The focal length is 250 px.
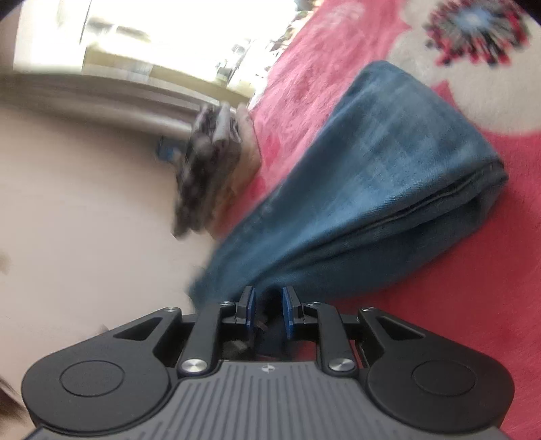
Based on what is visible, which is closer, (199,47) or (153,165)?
(153,165)

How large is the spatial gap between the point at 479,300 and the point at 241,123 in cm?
52.0

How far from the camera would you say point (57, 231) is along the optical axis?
92.1cm

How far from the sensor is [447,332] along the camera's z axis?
112 millimetres

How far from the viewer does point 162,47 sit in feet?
5.085

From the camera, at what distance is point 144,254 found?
1.166m

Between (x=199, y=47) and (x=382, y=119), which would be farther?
(x=199, y=47)

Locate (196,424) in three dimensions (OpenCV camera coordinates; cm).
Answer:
(-1.4, 3.7, 3.7)

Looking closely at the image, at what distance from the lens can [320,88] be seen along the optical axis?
0.326 meters

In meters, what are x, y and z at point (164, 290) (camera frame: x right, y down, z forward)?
(-0.520, 0.276, 1.134)

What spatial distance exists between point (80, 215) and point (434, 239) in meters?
1.422

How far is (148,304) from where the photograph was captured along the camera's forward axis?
3.458ft

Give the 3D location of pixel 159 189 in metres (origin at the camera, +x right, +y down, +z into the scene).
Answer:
(-0.665, -0.267, 1.395)

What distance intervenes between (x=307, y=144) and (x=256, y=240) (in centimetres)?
14.5

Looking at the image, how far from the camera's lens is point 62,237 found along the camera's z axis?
0.925 m

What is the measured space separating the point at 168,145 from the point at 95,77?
2.435 ft

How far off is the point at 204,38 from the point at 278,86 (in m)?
2.088

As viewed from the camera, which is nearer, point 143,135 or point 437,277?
point 437,277

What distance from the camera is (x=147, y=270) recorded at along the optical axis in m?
1.136

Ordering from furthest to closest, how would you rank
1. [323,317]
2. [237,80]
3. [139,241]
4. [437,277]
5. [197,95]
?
1. [237,80]
2. [197,95]
3. [139,241]
4. [437,277]
5. [323,317]

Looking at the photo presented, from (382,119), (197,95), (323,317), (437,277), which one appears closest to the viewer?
(323,317)

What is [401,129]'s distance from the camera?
5.79 inches

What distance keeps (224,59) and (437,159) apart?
2127 millimetres
